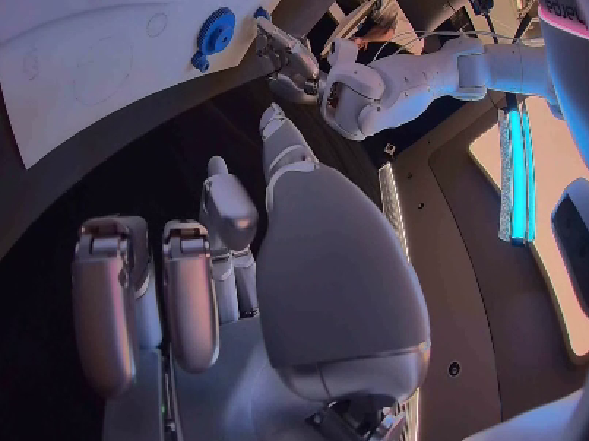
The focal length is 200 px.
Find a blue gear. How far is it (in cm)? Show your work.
Position in the image: (215, 34)
Edges: (203, 52), (230, 11)
Size in pixels = √((230 − 203)² + (52 − 11)²) = 49 px
Physical size ≈ 5.5 cm
Depth = focal length × physical size ÷ size in pixels = 200 × 5.5 ÷ 49 = 22.4 cm
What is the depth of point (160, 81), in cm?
21.5
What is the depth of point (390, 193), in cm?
209.0
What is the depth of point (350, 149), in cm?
212.0
